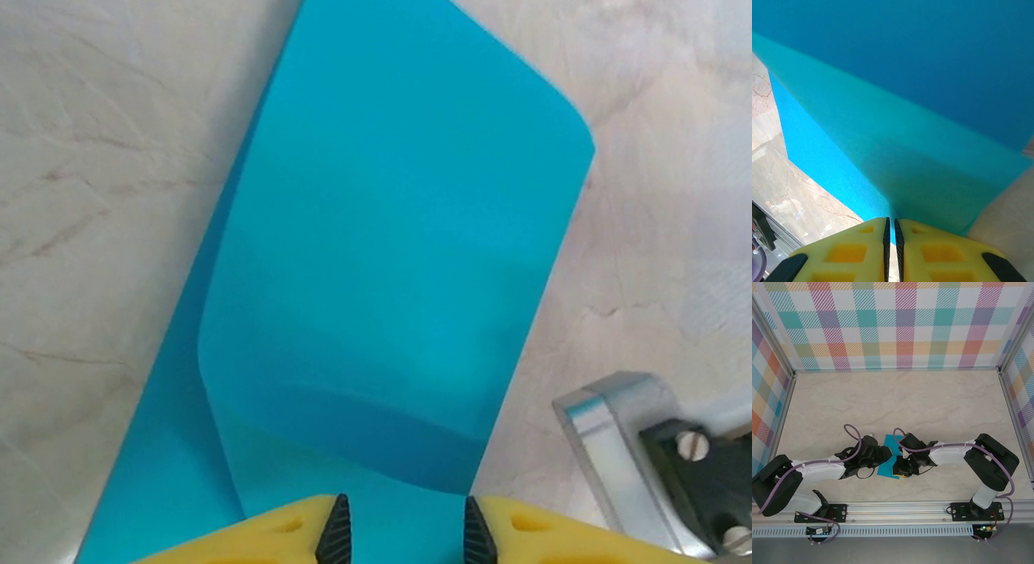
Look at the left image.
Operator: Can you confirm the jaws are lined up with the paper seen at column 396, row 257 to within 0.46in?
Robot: No.
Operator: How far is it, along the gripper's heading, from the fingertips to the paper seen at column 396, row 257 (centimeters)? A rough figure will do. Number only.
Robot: 7
